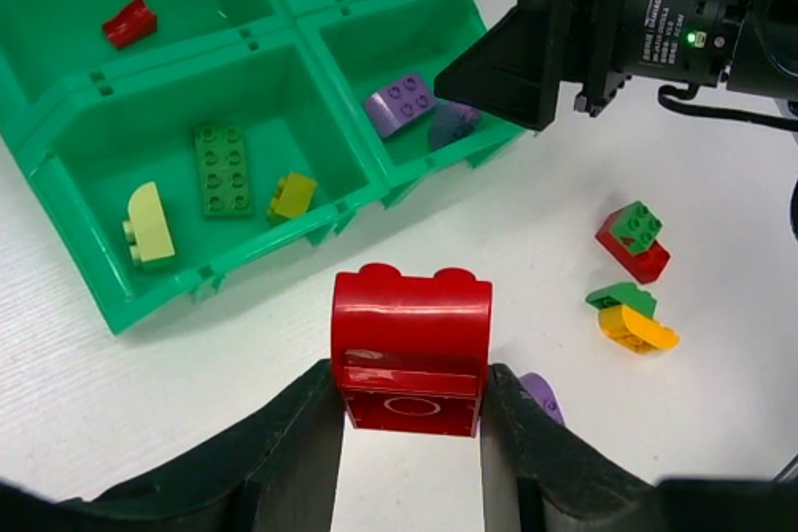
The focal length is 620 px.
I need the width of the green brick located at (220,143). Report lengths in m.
0.032
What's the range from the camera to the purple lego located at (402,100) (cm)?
46.7
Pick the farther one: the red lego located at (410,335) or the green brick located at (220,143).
green brick
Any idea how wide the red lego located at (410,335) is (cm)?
3.1
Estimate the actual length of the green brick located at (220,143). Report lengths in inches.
2.5
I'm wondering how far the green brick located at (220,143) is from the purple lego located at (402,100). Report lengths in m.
0.138
